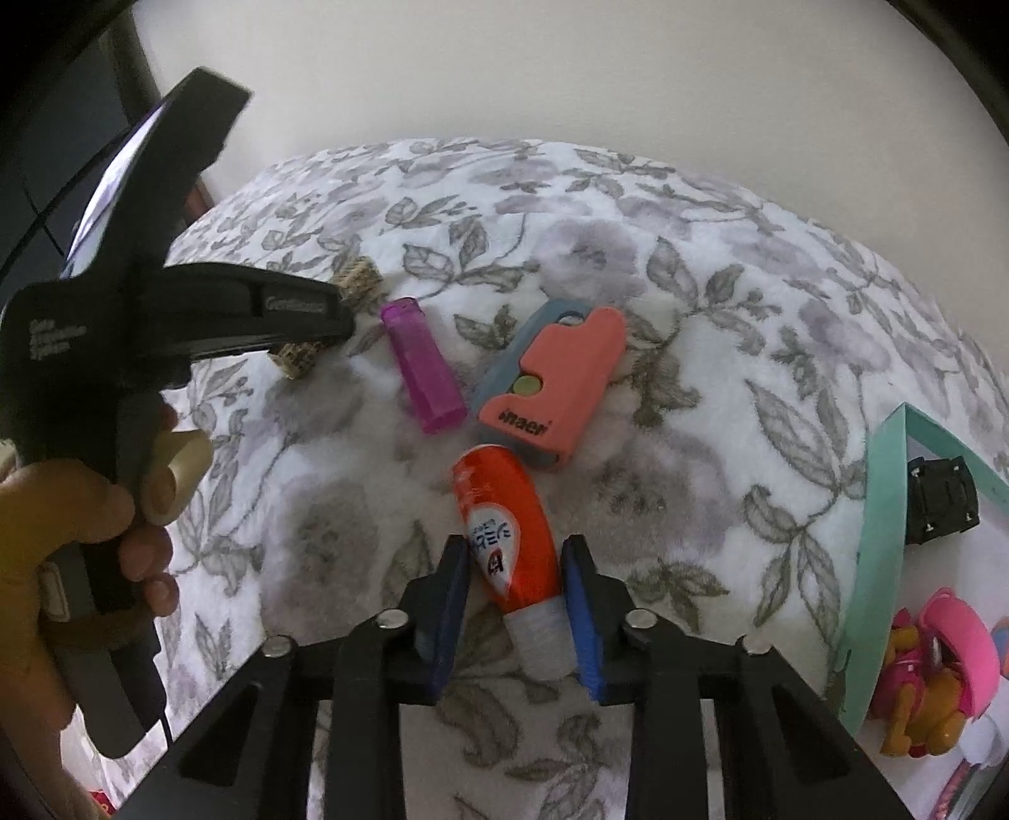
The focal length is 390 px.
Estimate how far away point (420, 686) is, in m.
0.063
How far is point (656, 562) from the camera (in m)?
0.118
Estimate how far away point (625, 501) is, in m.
0.129
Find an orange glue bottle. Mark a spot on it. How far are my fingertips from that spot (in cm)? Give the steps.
Where the fingertips would meet: at (514, 551), depth ≈ 12.9 cm
Orange glue bottle: at (509, 536), depth ≈ 10.9 cm
Ahead = object depth - fingertip depth = 10.9 - 12.9 = -2.0 cm
Right of the fingertips ≈ -0.2 cm
Down from the fingertips ≈ -1.0 cm
Distance = √(ahead² + right² + down²) = √((-2.0)² + (-0.2)² + (-1.0)²) = 2.2 cm
